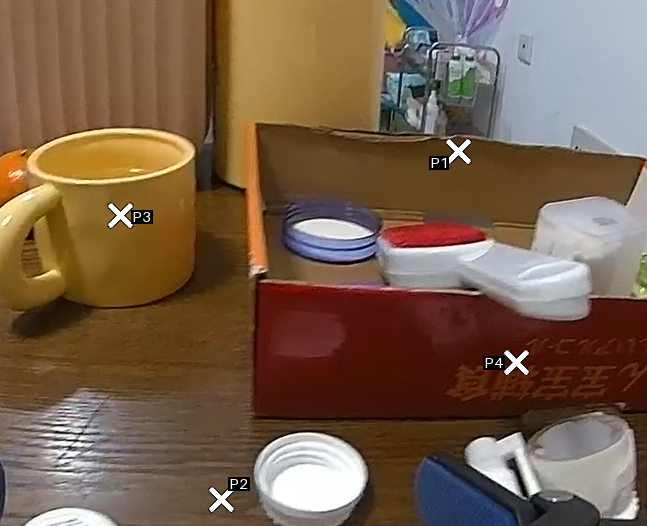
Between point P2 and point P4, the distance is 13.9 centimetres.
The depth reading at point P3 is 32.0 centimetres.
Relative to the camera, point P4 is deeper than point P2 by 4.0 centimetres.
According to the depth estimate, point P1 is 46.8 centimetres from the camera.
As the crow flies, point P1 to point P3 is 25.9 centimetres.
